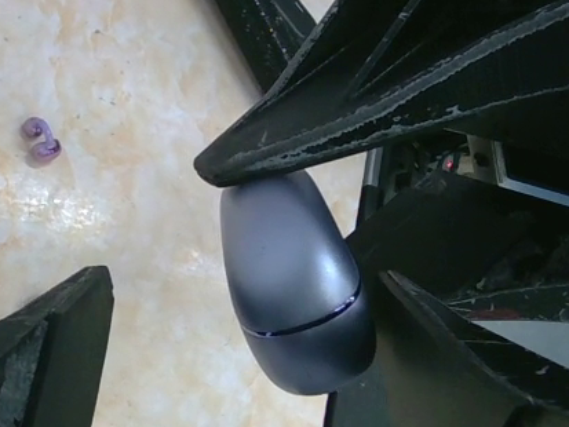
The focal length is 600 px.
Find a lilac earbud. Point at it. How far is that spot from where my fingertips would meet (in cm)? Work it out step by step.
Where the fingertips would meet: at (236, 287), depth ≈ 14.9 cm
Lilac earbud: at (35, 127), depth ≈ 36.6 cm
Ahead = object depth − fingertip depth = 36.6 − 14.9 = 21.7 cm
Right of the fingertips ≈ -12.4 cm
Down from the fingertips ≈ -7.0 cm
Straight-line distance = √(ahead² + right² + down²) = √(21.7² + (-12.4)² + (-7.0)²) = 26.0 cm
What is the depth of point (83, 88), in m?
0.400
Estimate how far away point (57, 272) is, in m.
0.365
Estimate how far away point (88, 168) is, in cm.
39.0
